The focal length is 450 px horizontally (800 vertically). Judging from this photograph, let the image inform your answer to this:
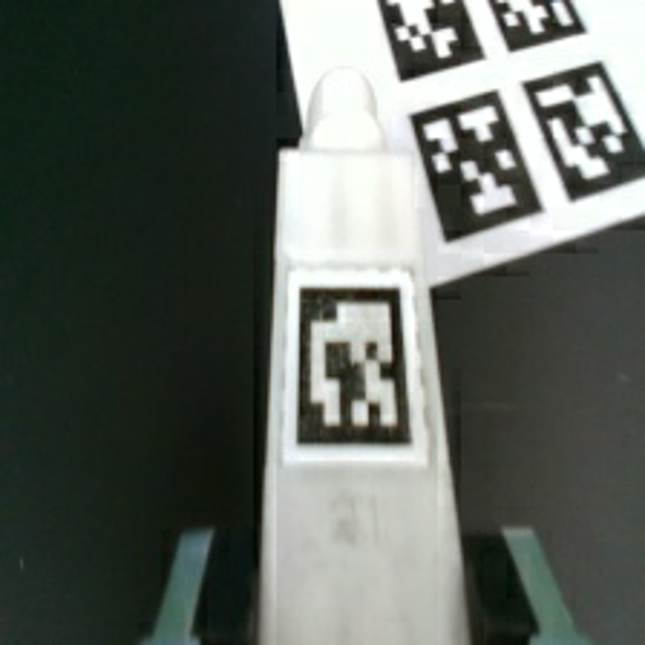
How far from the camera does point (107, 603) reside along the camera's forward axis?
0.488 feet

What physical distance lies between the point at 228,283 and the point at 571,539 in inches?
5.51

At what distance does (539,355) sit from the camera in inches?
7.15

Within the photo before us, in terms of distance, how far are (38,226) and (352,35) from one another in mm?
160

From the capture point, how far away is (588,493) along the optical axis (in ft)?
0.54

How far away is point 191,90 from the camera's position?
0.753 ft

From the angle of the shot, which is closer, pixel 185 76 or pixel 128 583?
pixel 128 583

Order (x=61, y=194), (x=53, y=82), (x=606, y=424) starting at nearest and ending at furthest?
(x=606, y=424), (x=61, y=194), (x=53, y=82)

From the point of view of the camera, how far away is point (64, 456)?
16.5cm

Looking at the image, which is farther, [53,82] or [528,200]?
[53,82]

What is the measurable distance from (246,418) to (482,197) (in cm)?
12.0

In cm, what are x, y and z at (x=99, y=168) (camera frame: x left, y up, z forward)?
(10.5, 3.9, 21.1)

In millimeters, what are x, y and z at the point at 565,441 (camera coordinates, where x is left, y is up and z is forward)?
(-89, -26, 170)

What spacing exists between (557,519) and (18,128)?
253 mm

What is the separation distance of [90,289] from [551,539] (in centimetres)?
18.5

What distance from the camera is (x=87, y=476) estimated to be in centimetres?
16.3

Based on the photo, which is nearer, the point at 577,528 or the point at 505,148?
the point at 577,528

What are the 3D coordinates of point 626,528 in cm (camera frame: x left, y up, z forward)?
(-10.5, -4.2, 16.0)

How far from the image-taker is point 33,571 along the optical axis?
151 mm

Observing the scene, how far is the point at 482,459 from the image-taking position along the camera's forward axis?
16.7cm

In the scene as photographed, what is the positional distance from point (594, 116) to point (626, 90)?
2.4 centimetres

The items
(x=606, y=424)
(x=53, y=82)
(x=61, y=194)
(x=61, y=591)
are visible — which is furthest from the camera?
(x=53, y=82)

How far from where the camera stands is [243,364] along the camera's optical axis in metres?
0.18
